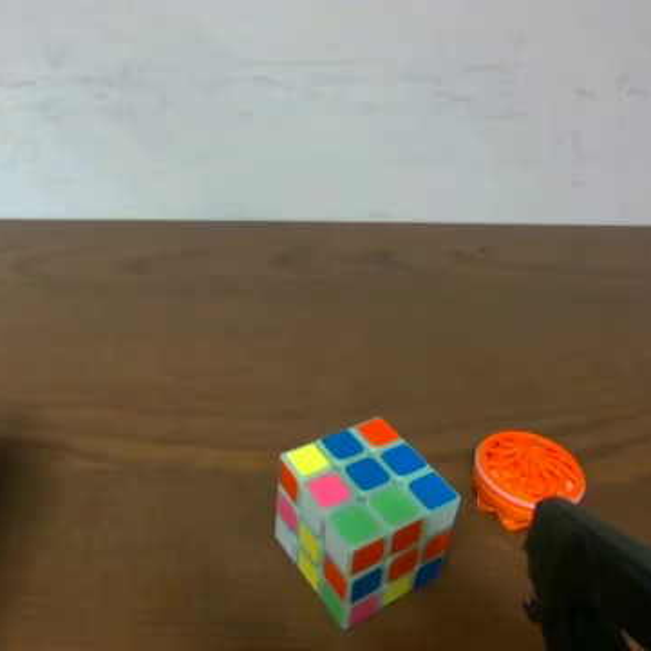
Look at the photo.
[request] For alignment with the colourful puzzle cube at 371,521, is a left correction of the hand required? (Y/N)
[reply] N.
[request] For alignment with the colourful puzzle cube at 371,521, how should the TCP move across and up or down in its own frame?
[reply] 0.047 m right and 0.093 m down.
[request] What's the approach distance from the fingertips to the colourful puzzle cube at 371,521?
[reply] Roughly 0.103 m.
